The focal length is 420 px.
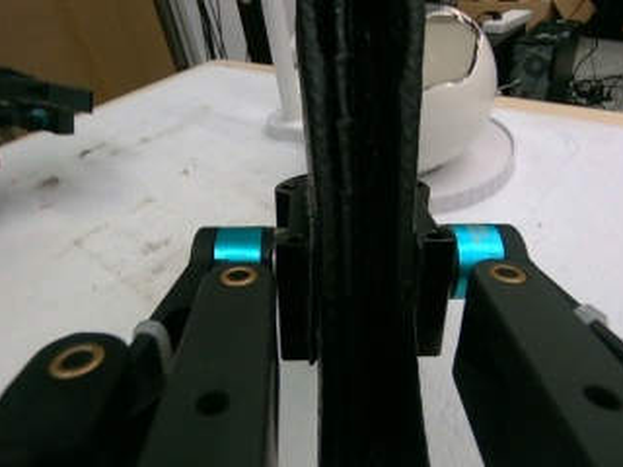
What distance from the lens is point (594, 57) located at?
2.058 metres

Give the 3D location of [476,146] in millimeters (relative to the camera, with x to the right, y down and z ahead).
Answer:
(134, -71, 343)

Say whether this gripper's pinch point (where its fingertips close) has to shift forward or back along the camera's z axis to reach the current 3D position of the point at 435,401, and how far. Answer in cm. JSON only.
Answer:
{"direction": "forward", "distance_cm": 8.1}

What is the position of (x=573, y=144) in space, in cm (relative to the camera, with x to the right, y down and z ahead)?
(21.8, -7.4, 34.8)

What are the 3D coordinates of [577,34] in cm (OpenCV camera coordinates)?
(100.8, -75.8, 158.1)

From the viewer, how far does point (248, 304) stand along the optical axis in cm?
6.8

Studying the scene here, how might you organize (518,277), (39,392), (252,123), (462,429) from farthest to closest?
(252,123) → (462,429) → (518,277) → (39,392)

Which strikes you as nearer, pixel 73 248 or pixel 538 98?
pixel 73 248

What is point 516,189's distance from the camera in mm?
311

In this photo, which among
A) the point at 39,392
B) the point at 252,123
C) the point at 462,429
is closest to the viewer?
the point at 39,392

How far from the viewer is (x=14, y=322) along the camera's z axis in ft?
0.932

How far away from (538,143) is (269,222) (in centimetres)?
24.0

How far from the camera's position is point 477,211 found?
298 millimetres

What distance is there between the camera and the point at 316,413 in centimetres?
19.9

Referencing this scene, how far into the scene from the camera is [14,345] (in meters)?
0.267

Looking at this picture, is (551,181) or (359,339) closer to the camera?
(359,339)

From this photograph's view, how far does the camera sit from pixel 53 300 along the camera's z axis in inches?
11.59

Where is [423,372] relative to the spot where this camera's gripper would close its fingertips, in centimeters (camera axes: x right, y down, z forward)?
(4.5, 6.2, 9.4)

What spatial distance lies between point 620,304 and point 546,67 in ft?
5.256

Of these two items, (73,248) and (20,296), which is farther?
(73,248)

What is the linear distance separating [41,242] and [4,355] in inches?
4.91

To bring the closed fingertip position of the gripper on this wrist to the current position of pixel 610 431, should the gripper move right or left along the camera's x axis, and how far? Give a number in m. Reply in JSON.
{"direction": "right", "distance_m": 0.023}

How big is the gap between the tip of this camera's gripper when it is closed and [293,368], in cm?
12.7

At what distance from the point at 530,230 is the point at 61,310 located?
0.317 metres

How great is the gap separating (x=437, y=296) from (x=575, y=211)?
244mm

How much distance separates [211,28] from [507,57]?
1084mm

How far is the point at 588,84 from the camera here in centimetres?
176.0
